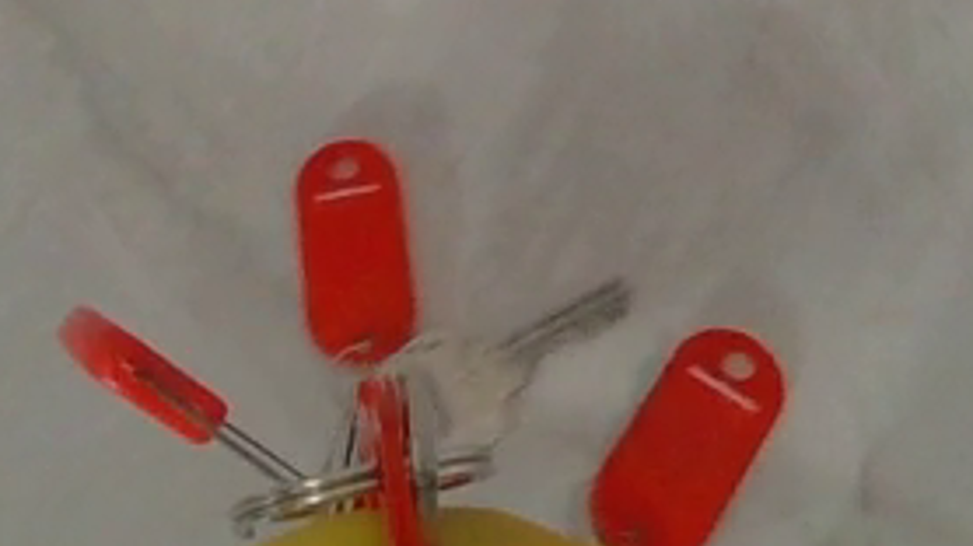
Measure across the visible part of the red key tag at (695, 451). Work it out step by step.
True span ≈ 2.2 cm
Edge pixels: (634, 416), (740, 478)
Span in the image = √((740 − 634)² + (478 − 416)²) = 123 px
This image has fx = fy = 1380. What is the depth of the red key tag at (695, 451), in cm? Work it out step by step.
Distance = focal length × true span ÷ span in the image = 1380 × 2.2 ÷ 123 = 24.7 cm
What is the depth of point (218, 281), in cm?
28.0
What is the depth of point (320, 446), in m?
0.26
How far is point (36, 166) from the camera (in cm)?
29.7
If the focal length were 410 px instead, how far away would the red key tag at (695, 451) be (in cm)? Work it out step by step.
Distance = focal length × true span ÷ span in the image = 410 × 2.2 ÷ 123 = 7.3 cm
